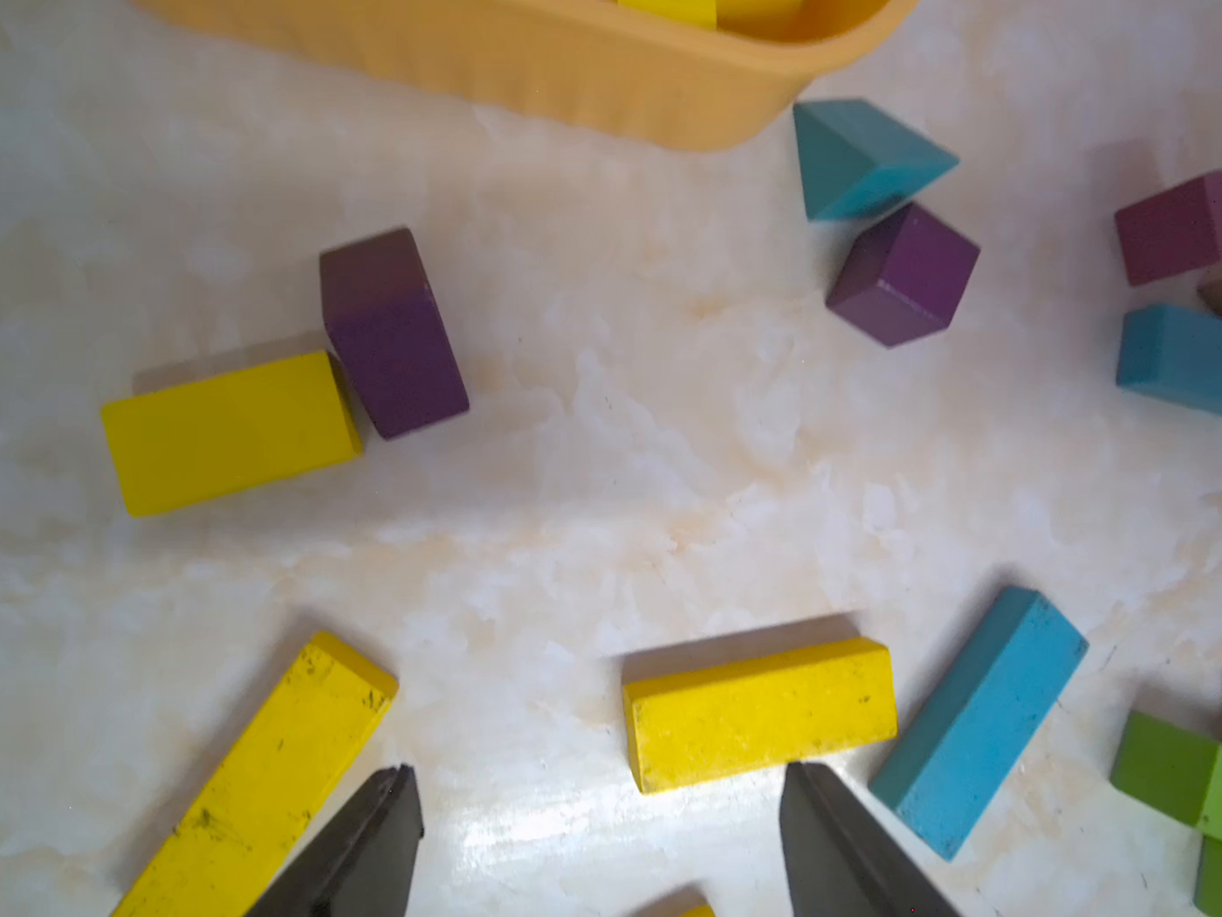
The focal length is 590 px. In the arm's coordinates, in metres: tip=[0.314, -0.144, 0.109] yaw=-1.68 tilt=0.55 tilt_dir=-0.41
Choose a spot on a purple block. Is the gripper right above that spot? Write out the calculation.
Purple block: at (381, 315)
Spot straight below the gripper: (542, 651)
Error right in the image ≈ -0.046 m
Error up in the image ≈ 0.092 m
Image right, in the arm's axes = (cos(yaw), sin(yaw)) = (cos(-1.68), sin(-1.68)) = (-0.109, -0.994)
Image up, in the arm's axes = (-sin(yaw), cos(yaw)) = (0.994, -0.109)
Move = error right * image right + error up * image up = -0.046 * (-0.109, -0.994) + 0.092 * (0.994, -0.109) = (0.096, 0.036) m
New position = tip + move = (0.314, -0.144) + (0.096, 0.036) = (0.410, -0.108) m
Length of the move = sqrt(0.096^2 + 0.036^2) = 0.103 m
Lined up (within 0.02 m)? 0.103 >= 0.02, so no
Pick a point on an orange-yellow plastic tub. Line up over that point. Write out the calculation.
Orange-yellow plastic tub: at (515, 43)
Spot straight below the gripper: (542, 651)
Error right in the image ≈ -0.012 m
Error up in the image ≈ 0.157 m
Image right, in the arm's axes = (cos(yaw), sin(yaw)) = (cos(-1.68), sin(-1.68)) = (-0.109, -0.994)
Image up, in the arm's axes = (-sin(yaw), cos(yaw)) = (0.994, -0.109)
Move = error right * image right + error up * image up = -0.012 * (-0.109, -0.994) + 0.157 * (0.994, -0.109) = (0.157, -0.005) m
New position = tip + move = (0.314, -0.144) + (0.157, -0.005) = (0.471, -0.149) m
Length of the move = sqrt(0.157^2 + (-0.005)^2) = 0.157 m
Lined up to begin with (within 0.02 m)? 0.157 >= 0.02, so no
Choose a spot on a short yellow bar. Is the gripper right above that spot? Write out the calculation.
Short yellow bar: at (218, 436)
Spot straight below the gripper: (542, 651)
Error right in the image ≈ -0.091 m
Error up in the image ≈ 0.063 m
Image right, in the arm's axes = (cos(yaw), sin(yaw)) = (cos(-1.68), sin(-1.68)) = (-0.109, -0.994)
Image up, in the arm's axes = (-sin(yaw), cos(yaw)) = (0.994, -0.109)
Move = error right * image right + error up * image up = -0.091 * (-0.109, -0.994) + 0.063 * (0.994, -0.109) = (0.073, 0.084) m
New position = tip + move = (0.314, -0.144) + (0.073, 0.084) = (0.387, -0.060) m
Length of the move = sqrt(0.073^2 + 0.084^2) = 0.111 m
Lined up (within 0.02 m)? 0.111 >= 0.02, so no
